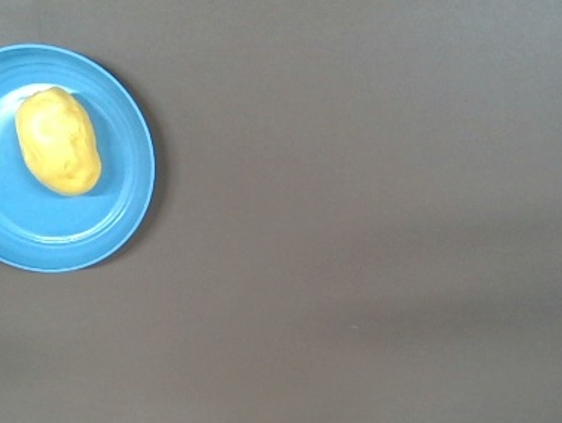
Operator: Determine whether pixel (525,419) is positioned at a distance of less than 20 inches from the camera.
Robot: No
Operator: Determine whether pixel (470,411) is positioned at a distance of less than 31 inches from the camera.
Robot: Yes
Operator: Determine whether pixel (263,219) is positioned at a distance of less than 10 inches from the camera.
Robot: No
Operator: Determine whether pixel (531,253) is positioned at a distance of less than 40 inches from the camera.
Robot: Yes
